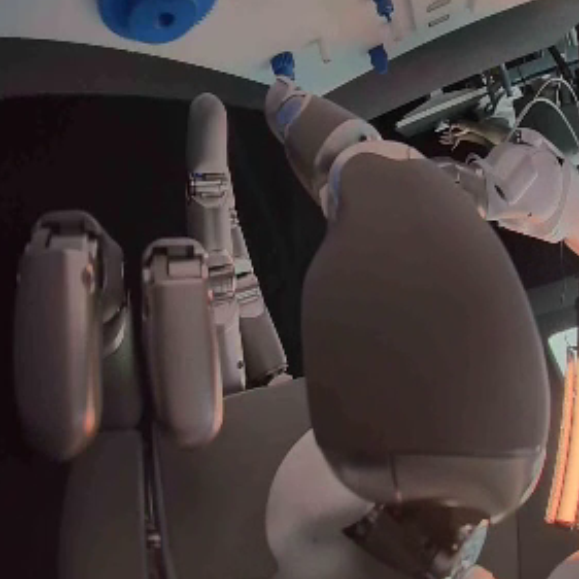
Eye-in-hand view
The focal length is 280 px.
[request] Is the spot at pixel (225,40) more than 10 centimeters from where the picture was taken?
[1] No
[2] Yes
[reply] 2
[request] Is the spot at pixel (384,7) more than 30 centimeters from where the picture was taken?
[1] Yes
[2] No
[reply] 2
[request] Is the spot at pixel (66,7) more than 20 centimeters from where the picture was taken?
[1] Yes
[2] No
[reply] 2
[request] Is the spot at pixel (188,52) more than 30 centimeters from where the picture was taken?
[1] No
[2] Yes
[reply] 1
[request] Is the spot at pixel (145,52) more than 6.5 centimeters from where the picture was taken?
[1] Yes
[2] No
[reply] 1
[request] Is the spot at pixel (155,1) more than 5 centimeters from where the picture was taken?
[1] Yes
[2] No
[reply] 1
